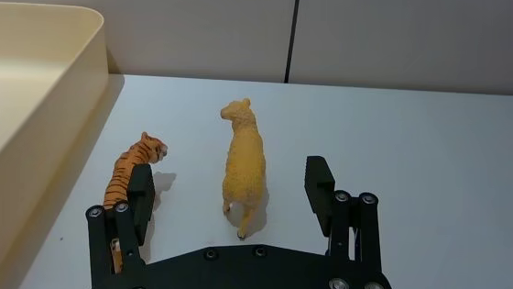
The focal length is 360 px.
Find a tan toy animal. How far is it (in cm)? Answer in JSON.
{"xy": [243, 186], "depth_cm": 23.4}
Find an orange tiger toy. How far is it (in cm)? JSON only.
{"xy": [149, 150], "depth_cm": 26.1}
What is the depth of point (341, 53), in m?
0.396
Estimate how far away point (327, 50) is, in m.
0.395
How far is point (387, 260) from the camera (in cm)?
24.8
